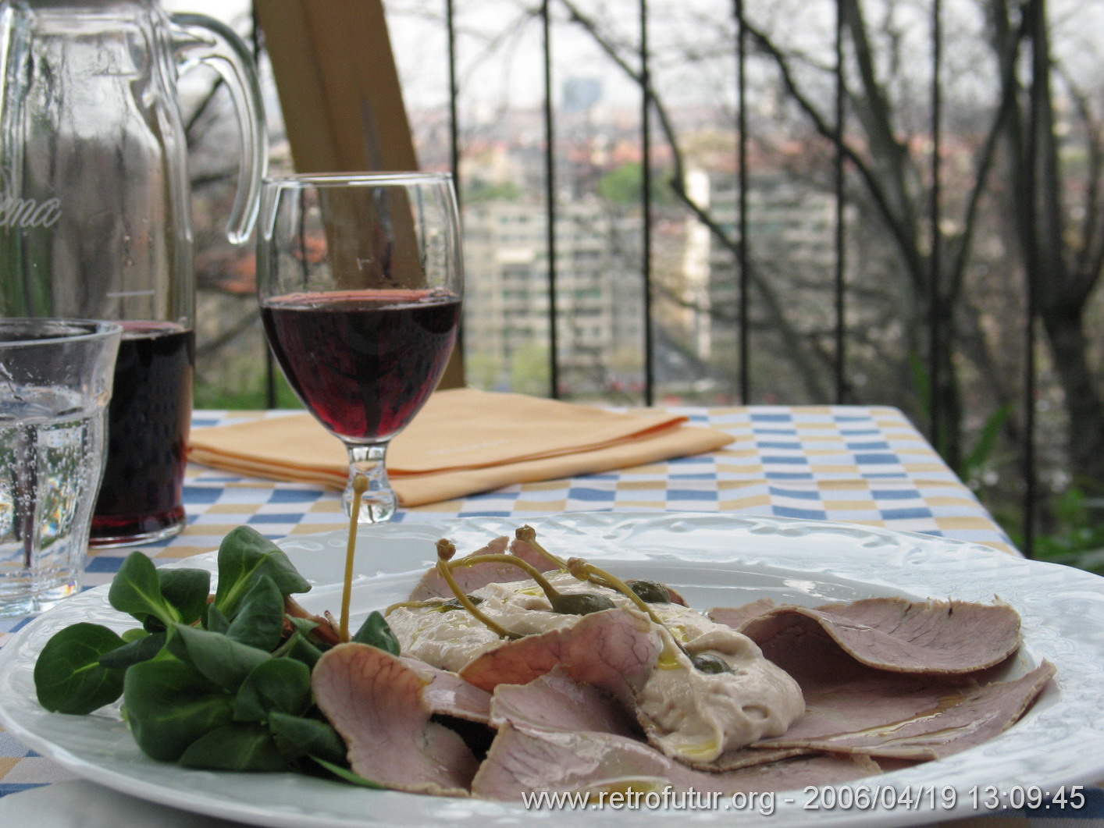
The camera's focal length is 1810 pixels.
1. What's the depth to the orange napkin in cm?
79.6
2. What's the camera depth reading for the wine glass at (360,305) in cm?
66.0
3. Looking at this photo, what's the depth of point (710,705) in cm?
45.8
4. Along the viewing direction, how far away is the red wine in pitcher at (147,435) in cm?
66.0
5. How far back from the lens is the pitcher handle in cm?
71.6
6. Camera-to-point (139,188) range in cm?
64.9
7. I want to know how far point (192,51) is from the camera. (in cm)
69.6
